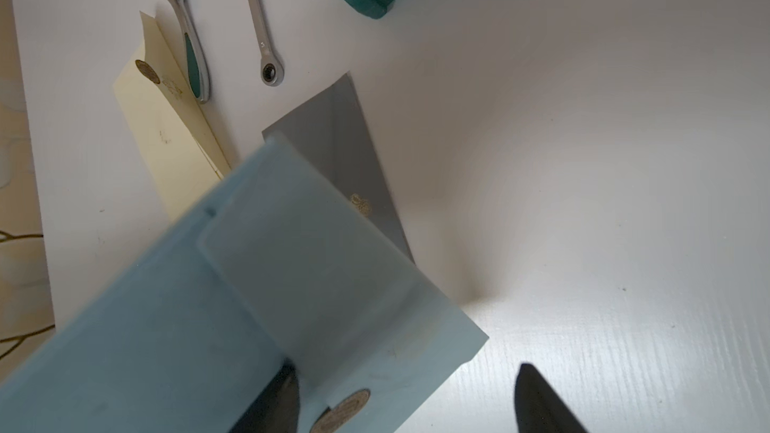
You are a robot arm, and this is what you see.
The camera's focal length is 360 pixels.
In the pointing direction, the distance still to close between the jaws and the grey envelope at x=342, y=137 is 236 mm.
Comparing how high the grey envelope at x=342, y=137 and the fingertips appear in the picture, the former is higher.
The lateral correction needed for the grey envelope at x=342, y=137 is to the left.
